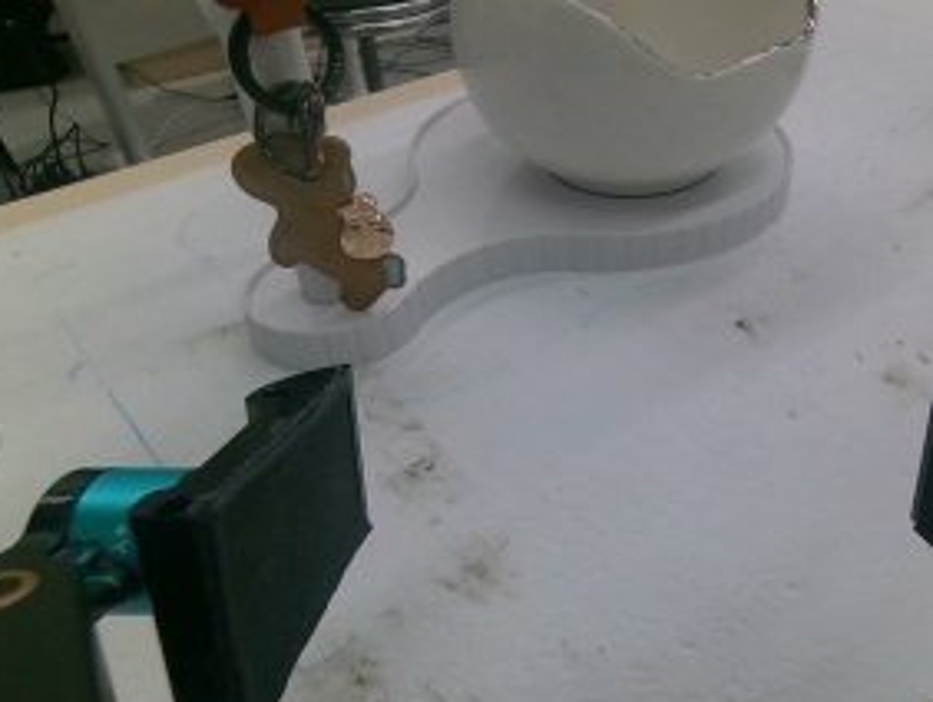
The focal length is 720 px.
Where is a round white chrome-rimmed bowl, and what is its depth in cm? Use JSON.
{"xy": [626, 91], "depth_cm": 23.2}
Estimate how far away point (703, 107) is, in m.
0.241
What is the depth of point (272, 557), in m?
0.076
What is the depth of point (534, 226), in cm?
27.0
